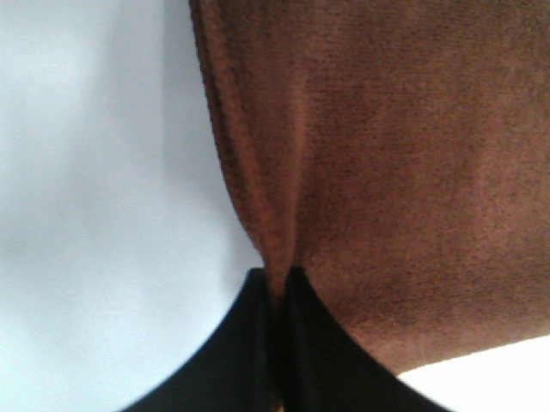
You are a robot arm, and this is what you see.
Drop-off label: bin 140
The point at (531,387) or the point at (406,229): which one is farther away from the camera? It's the point at (531,387).
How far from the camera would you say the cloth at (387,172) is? Somewhere near 13.6 centimetres.
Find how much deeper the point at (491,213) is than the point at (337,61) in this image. It's 2.8 centimetres deeper.
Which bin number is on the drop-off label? Bin 140
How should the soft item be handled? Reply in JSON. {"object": "brown cloth", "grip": "pinch an edge or fold", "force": "gentle", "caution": "lift slowly to avoid bunching"}
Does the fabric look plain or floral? Plain, with a fine texture
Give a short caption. Gripper over a brown cloth on a pale surface
